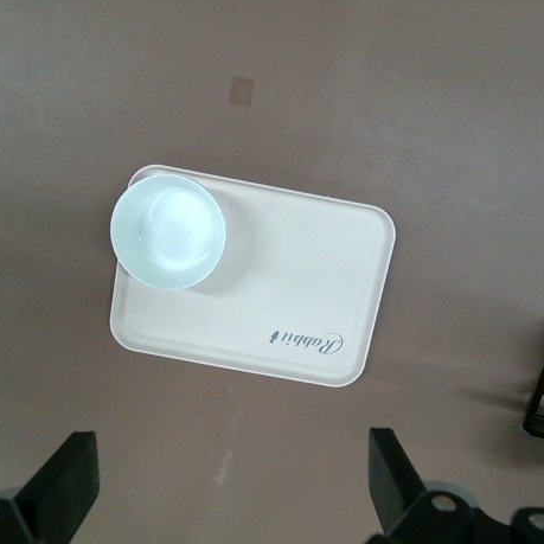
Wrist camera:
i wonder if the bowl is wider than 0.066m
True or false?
true
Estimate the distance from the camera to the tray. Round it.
0.54m
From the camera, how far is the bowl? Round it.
0.51m
